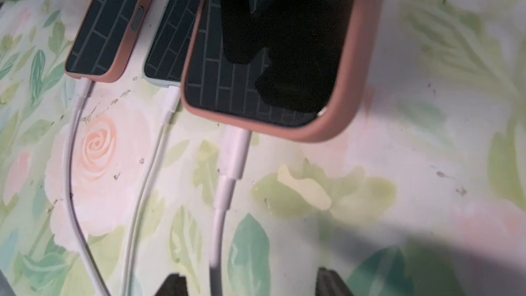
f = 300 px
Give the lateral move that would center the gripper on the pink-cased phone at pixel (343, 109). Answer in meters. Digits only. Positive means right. 0.023
